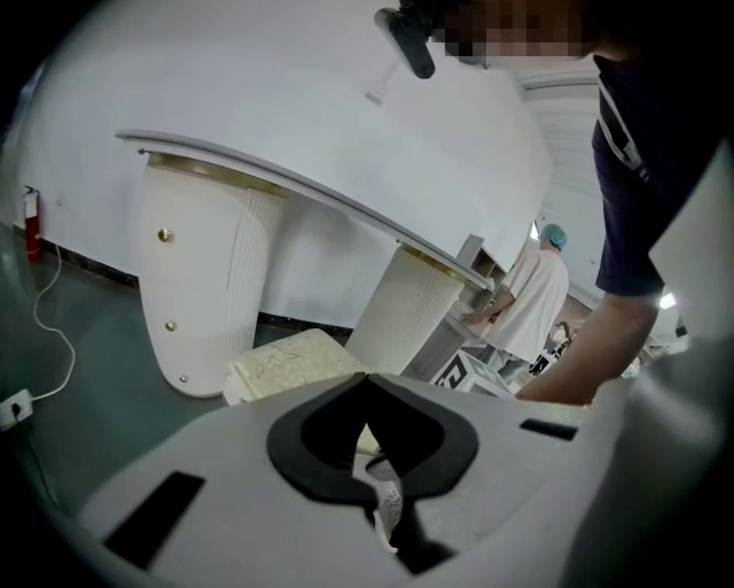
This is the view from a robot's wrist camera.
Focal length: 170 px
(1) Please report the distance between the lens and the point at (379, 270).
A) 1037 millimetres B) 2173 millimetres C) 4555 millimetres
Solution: A)
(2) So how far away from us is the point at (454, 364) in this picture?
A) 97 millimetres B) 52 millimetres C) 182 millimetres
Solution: C)
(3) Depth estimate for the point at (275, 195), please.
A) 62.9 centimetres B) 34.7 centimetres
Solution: B)
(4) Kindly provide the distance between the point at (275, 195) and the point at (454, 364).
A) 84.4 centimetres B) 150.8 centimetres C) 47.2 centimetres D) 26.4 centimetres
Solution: C)
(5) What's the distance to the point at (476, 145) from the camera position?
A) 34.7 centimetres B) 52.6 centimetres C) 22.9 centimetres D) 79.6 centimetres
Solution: D)
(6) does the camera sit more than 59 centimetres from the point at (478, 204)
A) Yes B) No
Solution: A)
